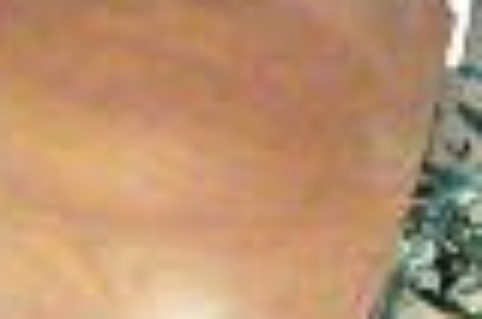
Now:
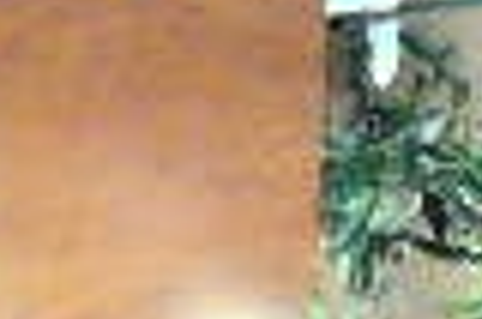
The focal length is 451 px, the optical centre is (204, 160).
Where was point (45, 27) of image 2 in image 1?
[277, 58]
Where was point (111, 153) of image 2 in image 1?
[290, 177]
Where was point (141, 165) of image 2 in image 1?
[304, 191]
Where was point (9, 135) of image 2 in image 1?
[231, 146]
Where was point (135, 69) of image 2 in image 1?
[322, 109]
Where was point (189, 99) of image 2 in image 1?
[346, 142]
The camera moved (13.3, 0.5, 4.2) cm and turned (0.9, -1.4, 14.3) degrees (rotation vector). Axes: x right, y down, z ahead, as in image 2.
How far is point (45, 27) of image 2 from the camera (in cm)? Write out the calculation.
Same point in image 1: (277, 58)
Lens distortion: too large to triangulate
Depth by eye ~ 25.4 cm
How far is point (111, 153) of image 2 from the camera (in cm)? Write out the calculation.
Same point in image 1: (290, 177)
Lens distortion: small
With the camera's turn undone = (290, 177) rotated by (-0.9, 1.4, -14.3) degrees = (304, 161)
Shift in x = 304 - 111 = 193 px
Pixels from centre = 304 - 204 = 100 px
Depth = (focal length * move right - pixels from centre * move ahead) / shift = (451 * 13.3 - 100 * 4.2) / 193 = (5998.3 - 420) / 193 = 5578.3 / 193 = 28.9 cm
